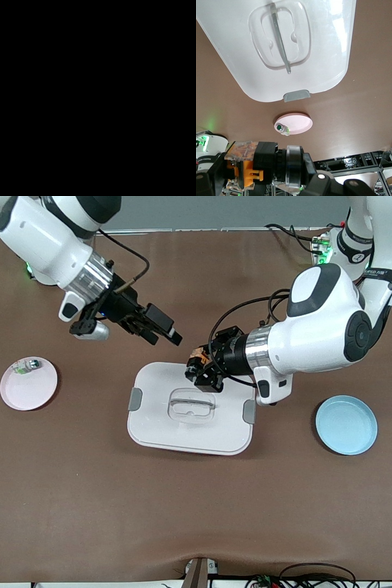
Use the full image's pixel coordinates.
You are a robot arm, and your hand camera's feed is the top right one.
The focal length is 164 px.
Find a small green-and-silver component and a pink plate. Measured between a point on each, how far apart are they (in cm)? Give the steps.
Small green-and-silver component: at (282, 126), depth ≈ 79.3 cm
Pink plate: at (293, 123), depth ≈ 78.2 cm
Gap in the image plane ≈ 5.7 cm
Depth gap = 79.3 - 78.2 = 1.1 cm
Total distance = √(gap in the image plane² + depth gap²) = √(5.7² + 1.1²) = 5.8 cm
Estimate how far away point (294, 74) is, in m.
0.344
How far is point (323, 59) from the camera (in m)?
0.316
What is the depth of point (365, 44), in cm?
46.6
